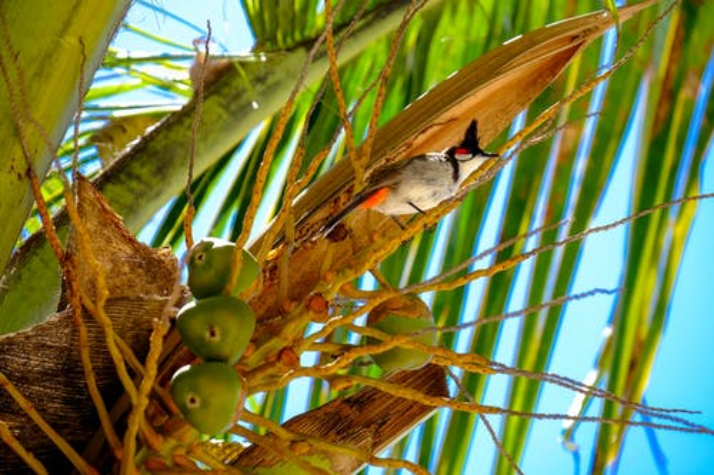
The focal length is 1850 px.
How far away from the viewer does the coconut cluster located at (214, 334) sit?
59.5 inches
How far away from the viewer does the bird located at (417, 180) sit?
86.7 inches
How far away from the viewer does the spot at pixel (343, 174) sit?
71.0 inches
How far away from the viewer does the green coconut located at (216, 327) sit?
59.6 inches
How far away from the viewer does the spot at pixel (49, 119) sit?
65.8 inches
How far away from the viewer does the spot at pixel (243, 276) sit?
62.3 inches
